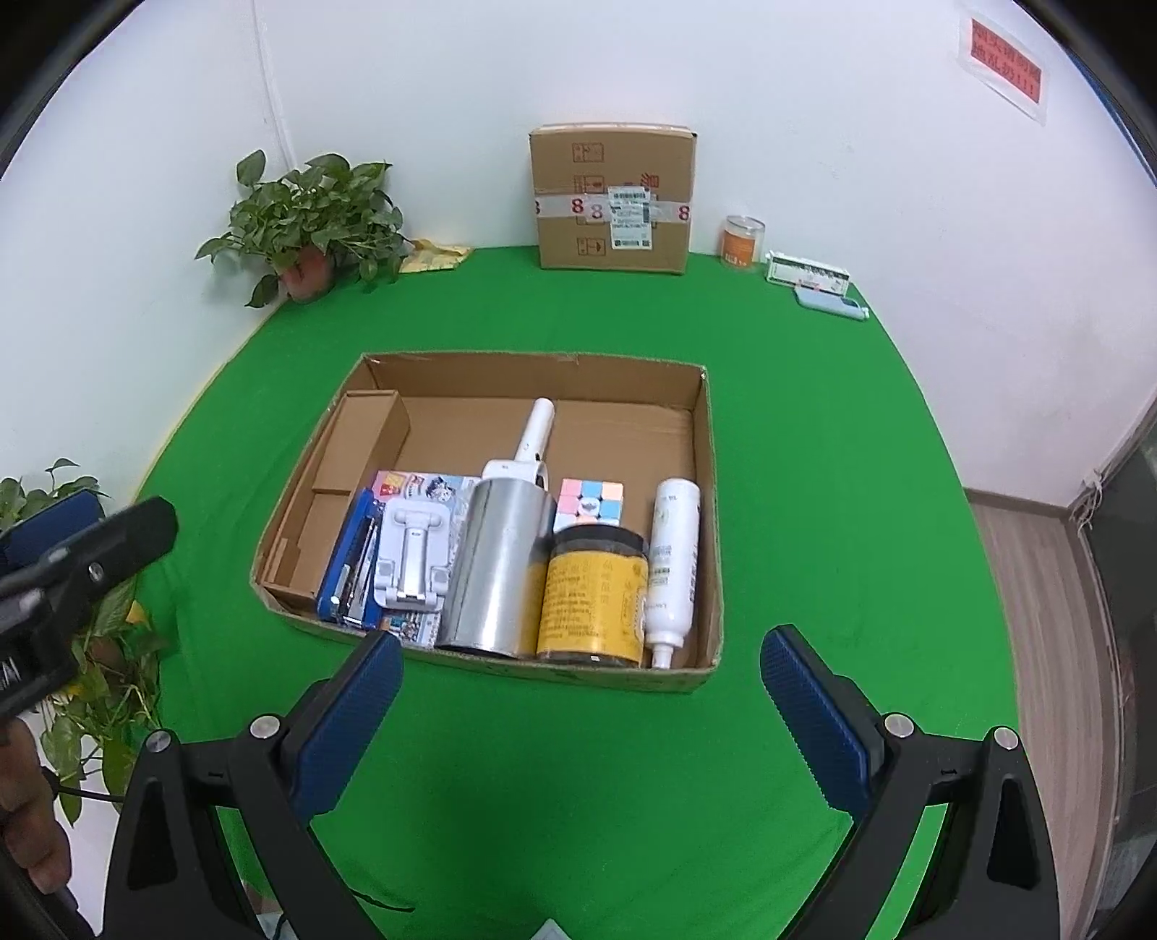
If the image is turned a quarter turn clockwise, does the orange jar seen at (741,243) end up higher or lower than the blue stapler? lower
Would moving the blue stapler a bit to the left, as the camera sees it, bring it sideways closer to the orange jar seen at (741,243)? no
Compared with the steel cylinder seen at (499,571), does the potted plant need the focus ring turned more toward minimum focus? no
Suppose a depth sensor read the white bottle seen at (673,556) as exactly as far away as the potted plant, and the reading for the potted plant was accurate. Was the reading for the white bottle seen at (673,556) too low or too high? too high
Suppose the white bottle seen at (673,556) and the booklet swapped spots. In the image, which side of the white bottle seen at (673,556) would the booklet then be on: left or right? right
Turn this picture upside down. Is the steel cylinder seen at (499,571) then on the left or right of the potted plant? left
